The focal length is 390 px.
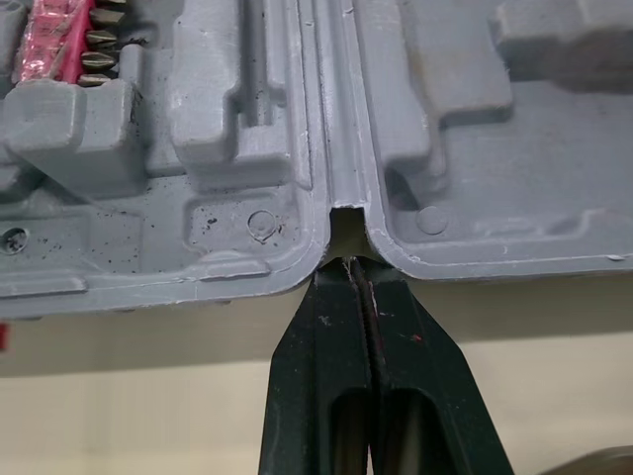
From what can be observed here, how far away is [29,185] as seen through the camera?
4.28 inches

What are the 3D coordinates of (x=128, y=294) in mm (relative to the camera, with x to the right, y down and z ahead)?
(-43, 13, 86)

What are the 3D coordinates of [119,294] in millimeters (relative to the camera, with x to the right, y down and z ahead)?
(-45, 13, 86)

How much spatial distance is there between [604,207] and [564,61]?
4.4cm

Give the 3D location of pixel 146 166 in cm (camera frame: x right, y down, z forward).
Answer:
(-4.9, -2.0, 11.0)

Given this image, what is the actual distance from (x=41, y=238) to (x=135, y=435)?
6.0cm

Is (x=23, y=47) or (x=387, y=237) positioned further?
(x=23, y=47)

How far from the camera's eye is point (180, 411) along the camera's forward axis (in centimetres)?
9.9

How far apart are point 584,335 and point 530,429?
2.8cm

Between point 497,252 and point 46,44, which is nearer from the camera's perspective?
point 497,252

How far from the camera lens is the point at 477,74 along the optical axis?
0.109 meters

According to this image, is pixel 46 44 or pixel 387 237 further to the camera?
pixel 46 44

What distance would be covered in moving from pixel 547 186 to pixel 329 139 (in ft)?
0.209

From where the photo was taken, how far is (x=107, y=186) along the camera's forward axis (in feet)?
0.352

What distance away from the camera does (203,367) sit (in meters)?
0.101

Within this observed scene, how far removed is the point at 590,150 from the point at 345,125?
74mm

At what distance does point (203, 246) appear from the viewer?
10.6 cm

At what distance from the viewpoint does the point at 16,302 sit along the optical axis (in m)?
0.089

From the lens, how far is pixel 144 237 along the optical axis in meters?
0.108

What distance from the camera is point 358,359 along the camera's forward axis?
6.2 cm

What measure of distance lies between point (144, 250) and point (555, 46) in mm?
129
